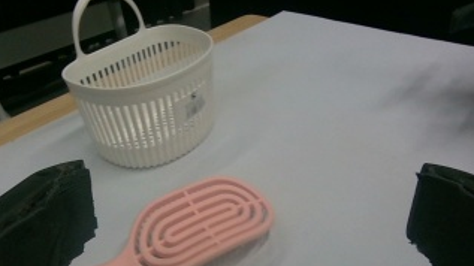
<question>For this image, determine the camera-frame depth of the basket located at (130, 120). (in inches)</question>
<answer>11.9 inches.</answer>
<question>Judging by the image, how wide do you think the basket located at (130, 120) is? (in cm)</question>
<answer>14.3 centimetres.</answer>
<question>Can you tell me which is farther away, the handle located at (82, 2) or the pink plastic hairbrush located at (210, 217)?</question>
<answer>The handle.</answer>
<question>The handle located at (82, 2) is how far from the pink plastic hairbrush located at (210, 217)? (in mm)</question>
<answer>240 millimetres.</answer>
